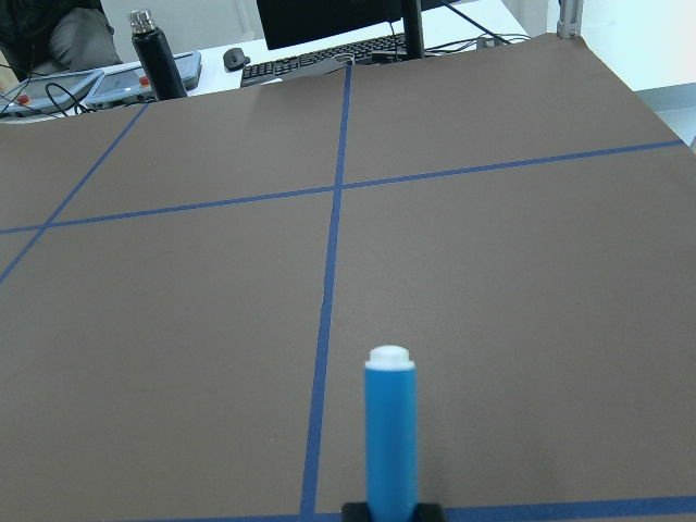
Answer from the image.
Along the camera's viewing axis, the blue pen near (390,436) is 17.3 cm out.
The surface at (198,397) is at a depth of 39.7 cm.
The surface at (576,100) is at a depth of 69.3 cm.
